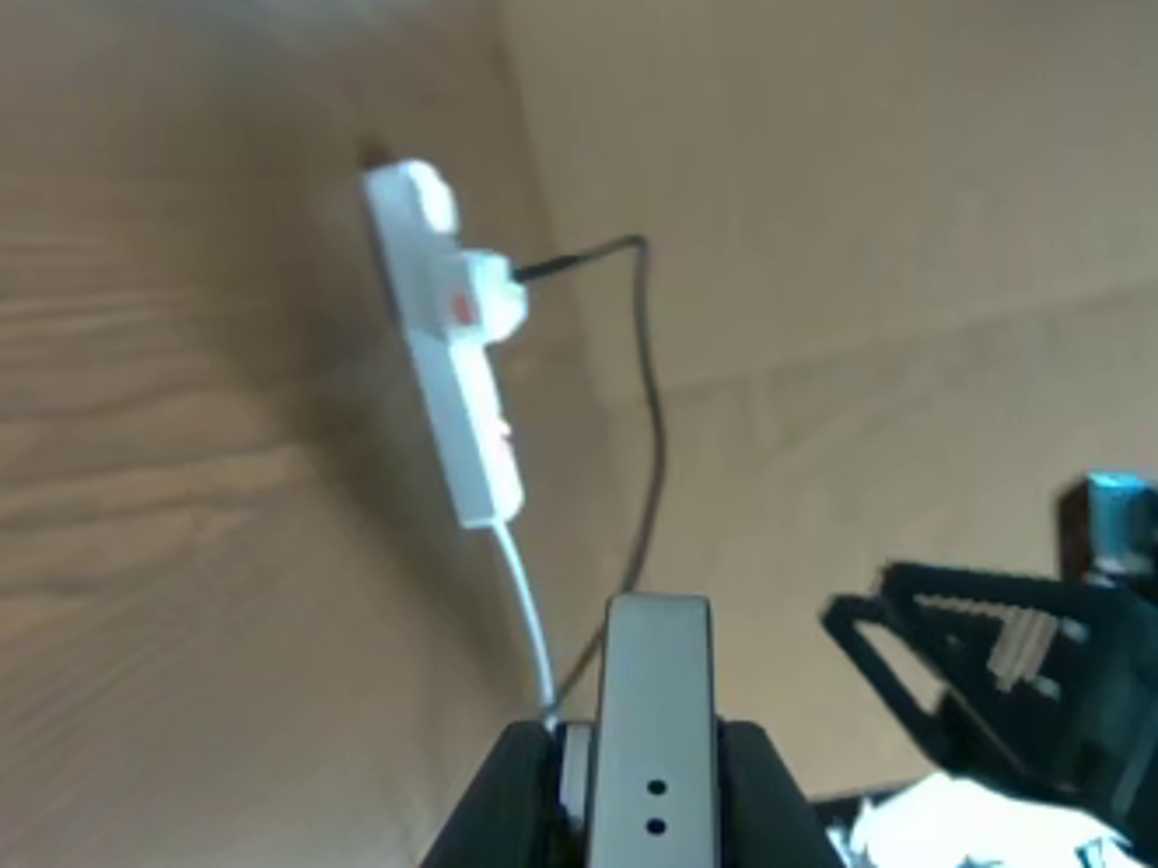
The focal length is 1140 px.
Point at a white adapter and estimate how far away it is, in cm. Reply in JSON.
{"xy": [460, 292], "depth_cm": 60.1}
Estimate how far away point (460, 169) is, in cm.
79.9
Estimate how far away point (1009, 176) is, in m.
0.948
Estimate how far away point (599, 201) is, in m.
1.026
